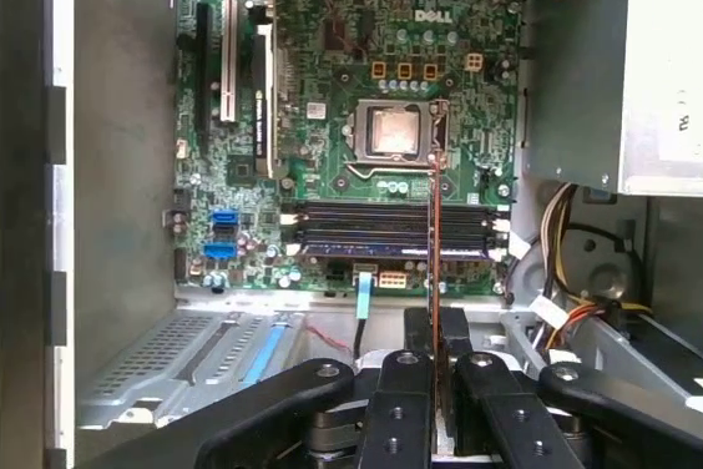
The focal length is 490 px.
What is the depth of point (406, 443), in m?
0.079
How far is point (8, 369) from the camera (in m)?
0.202
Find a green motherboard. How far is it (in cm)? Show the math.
Location: (369, 56)
Edge pixels: (177, 110), (514, 128)
Apparent size = √((514 − 177)² + (128 − 110)²) = 337 px
True size ≈ 24.3 cm
Depth = focal length × true size / apparent size = 490 × 24.3 / 337 = 35.3 cm
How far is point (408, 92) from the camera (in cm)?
35.4
